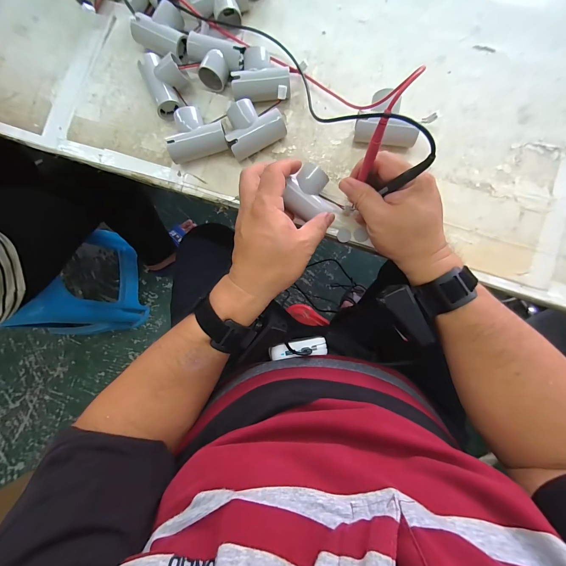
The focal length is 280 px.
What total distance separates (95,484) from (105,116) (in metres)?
0.443

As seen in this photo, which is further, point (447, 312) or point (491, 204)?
point (491, 204)

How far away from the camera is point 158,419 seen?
278 mm

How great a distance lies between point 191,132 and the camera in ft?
1.142

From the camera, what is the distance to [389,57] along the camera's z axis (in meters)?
0.369

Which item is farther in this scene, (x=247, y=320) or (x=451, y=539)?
(x=247, y=320)

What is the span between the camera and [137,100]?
396mm

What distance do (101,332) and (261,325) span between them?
1120mm

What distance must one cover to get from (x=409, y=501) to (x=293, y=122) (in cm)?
40.9

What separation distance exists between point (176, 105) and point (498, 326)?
0.455m

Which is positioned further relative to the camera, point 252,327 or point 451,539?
point 252,327

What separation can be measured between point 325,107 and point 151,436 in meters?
0.438

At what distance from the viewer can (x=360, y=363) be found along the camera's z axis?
1.080ft

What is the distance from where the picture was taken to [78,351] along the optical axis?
117.3 centimetres

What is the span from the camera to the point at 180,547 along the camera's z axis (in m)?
0.159

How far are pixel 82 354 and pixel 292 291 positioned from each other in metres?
0.922

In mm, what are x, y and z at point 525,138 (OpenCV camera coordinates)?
(301, -179, 346)

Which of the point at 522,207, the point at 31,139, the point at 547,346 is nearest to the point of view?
the point at 547,346

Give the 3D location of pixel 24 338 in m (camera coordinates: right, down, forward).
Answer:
(-1.086, 0.232, 1.170)

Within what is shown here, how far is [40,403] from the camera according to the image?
1.167m

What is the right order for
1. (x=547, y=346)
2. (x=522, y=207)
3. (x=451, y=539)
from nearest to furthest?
(x=451, y=539) < (x=547, y=346) < (x=522, y=207)

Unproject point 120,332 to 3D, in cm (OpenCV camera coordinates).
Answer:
(-68.7, 20.9, 117.7)

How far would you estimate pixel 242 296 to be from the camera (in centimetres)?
27.7
